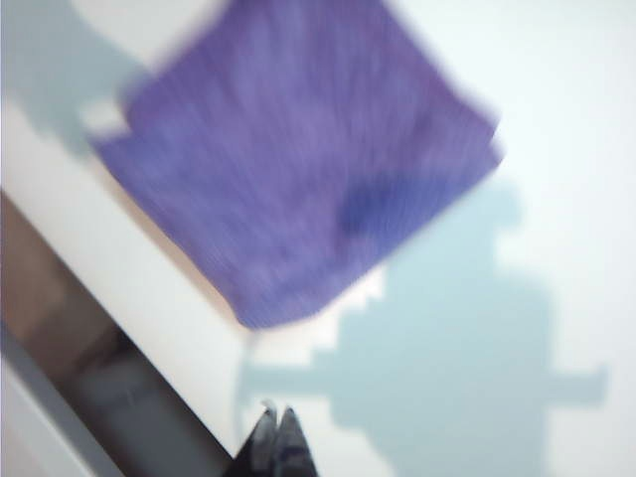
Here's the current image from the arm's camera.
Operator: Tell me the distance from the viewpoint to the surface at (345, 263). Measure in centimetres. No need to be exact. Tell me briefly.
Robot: In camera coordinates, the surface at (345, 263) has a depth of 21 centimetres.
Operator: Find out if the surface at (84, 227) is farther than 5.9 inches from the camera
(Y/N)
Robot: Y
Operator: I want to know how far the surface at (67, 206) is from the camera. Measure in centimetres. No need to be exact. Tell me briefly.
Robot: Seen from the camera, the surface at (67, 206) lies at a depth of 26 centimetres.
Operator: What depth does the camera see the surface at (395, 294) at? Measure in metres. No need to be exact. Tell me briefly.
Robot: The surface at (395, 294) has a depth from the camera of 0.24 metres.
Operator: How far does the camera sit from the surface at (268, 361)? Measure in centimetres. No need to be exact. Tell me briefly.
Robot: Seen from the camera, the surface at (268, 361) lies at a depth of 25 centimetres.
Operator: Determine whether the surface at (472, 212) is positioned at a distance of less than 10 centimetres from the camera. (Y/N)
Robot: N
